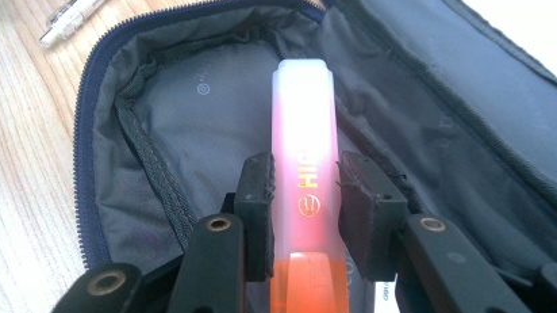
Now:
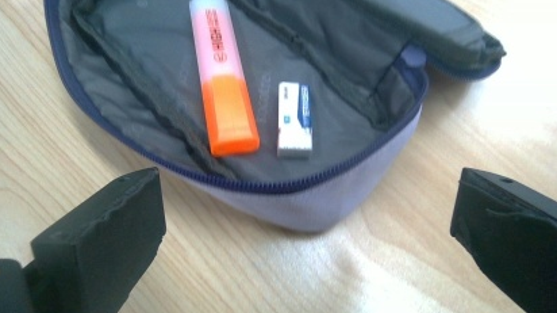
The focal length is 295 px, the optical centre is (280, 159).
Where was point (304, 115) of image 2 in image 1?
out of view
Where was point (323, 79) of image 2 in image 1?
hidden
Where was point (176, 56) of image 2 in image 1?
[236, 181]
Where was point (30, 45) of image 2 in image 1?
[63, 125]
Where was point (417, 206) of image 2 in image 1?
out of view
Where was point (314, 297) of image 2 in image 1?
out of view
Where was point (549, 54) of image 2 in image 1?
out of view
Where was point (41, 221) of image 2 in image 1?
out of view
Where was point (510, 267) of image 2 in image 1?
on the gripper
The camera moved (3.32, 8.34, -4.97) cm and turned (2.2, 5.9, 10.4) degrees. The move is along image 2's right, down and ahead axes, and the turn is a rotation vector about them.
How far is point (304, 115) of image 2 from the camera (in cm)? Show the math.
In image 1: out of view, so can't triangulate
Depth ≈ 15.7 cm
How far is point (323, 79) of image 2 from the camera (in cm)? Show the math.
In image 1: hidden, so can't triangulate
Depth ≈ 18.4 cm
